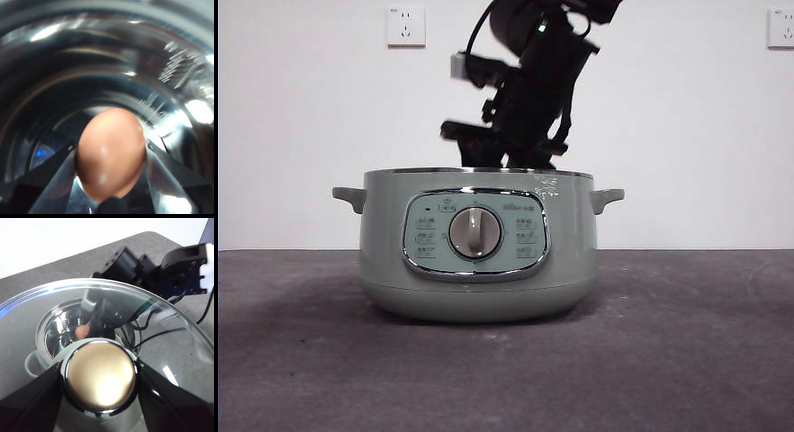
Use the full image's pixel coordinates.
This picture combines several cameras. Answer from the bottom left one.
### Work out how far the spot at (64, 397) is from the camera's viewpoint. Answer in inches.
4.5

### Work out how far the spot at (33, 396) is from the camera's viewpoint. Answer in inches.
3.3

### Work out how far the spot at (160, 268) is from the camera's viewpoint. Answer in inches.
13.3

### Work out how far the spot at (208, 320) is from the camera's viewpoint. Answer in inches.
28.1

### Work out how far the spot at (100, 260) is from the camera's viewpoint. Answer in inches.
36.7

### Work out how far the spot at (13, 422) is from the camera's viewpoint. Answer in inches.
2.6

